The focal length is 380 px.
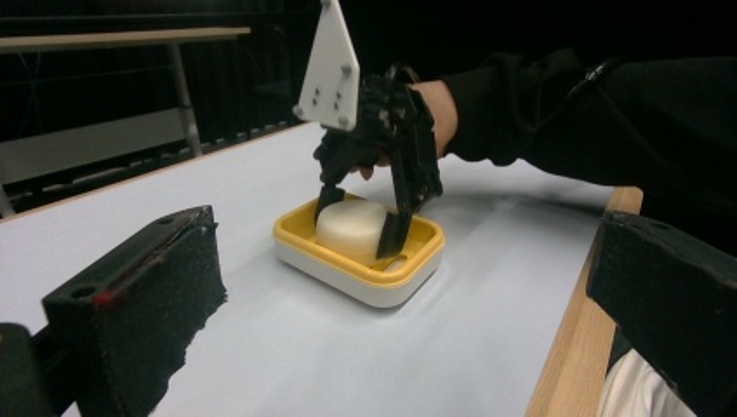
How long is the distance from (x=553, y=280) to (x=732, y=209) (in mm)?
153

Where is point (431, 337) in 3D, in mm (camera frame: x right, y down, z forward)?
(43, 89, 259)

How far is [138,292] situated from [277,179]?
436mm

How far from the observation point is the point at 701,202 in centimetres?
31.2

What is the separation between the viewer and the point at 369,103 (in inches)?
10.01

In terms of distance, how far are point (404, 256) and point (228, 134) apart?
89.70 inches

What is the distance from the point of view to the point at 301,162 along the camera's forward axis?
54.6 cm

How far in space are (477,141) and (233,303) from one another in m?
0.249

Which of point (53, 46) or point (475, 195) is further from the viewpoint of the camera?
point (53, 46)

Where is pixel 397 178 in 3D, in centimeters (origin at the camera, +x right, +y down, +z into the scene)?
(2.2, -2.3, 28.8)

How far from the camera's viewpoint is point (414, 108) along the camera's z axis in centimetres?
27.5

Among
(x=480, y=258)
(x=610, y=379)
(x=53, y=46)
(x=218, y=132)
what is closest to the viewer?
(x=610, y=379)

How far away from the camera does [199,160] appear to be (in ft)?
1.803

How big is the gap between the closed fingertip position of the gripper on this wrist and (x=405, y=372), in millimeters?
154

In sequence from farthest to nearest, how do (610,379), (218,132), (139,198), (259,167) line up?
(218,132), (259,167), (139,198), (610,379)

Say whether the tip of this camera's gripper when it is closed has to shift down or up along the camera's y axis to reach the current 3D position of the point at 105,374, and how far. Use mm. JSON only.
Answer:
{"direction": "down", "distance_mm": 18}

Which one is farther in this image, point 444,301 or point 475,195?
point 475,195

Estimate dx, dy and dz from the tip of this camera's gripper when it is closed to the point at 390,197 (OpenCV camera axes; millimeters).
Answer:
(16, -21, 333)

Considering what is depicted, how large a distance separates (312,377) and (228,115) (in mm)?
2341

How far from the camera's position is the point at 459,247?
355 millimetres

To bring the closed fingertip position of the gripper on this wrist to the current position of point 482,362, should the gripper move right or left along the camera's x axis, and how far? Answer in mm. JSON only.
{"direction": "right", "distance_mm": 63}

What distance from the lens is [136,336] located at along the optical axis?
6.4 cm

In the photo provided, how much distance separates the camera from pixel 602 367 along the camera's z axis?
0.236 m

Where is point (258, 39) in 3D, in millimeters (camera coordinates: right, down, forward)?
(-662, -1017, 2249)

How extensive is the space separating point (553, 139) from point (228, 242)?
1.053 ft

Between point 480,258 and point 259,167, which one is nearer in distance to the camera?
point 480,258

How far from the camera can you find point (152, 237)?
7.4cm
